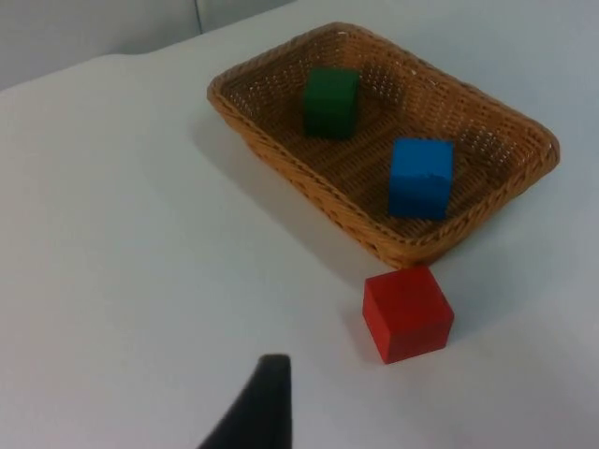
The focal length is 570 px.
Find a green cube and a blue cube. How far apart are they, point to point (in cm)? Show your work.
Green cube: pixel (331, 89), depth ≈ 54.9 cm
Blue cube: pixel (423, 163), depth ≈ 47.7 cm
Offset across the image ≈ 10.8 cm
Depth offset = 54.9 - 47.7 = 7.2 cm
Straight-line distance = √(offset across the image² + depth offset²) = √(10.8² + 7.2²) = 13.0 cm
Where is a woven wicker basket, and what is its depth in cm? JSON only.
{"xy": [406, 97], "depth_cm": 58.5}
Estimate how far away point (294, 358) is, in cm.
43.4
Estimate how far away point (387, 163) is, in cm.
55.7
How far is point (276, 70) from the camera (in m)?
0.594
